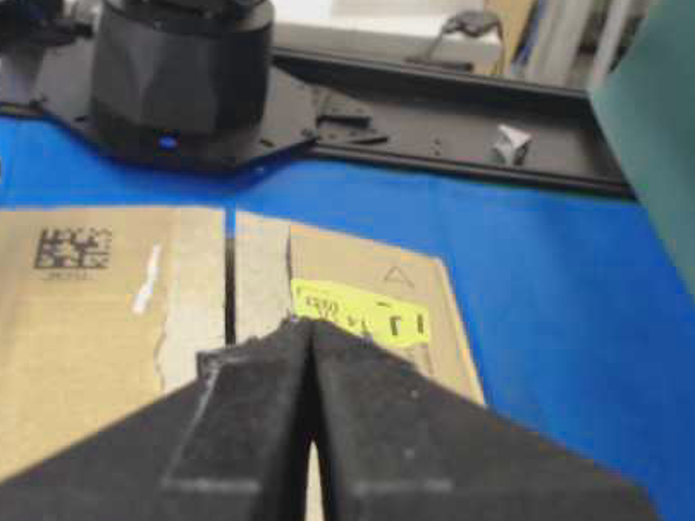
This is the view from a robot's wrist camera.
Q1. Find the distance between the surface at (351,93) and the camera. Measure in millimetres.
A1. That's 953 millimetres.

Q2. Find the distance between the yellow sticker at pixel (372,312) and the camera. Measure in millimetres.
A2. That's 472 millimetres.

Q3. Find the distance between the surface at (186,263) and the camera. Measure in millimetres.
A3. That's 458 millimetres.

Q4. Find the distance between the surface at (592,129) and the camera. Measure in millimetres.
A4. That's 985 millimetres.

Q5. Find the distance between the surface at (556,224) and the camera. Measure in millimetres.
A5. That's 822 millimetres.

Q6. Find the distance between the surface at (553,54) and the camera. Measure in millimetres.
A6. That's 3019 millimetres.

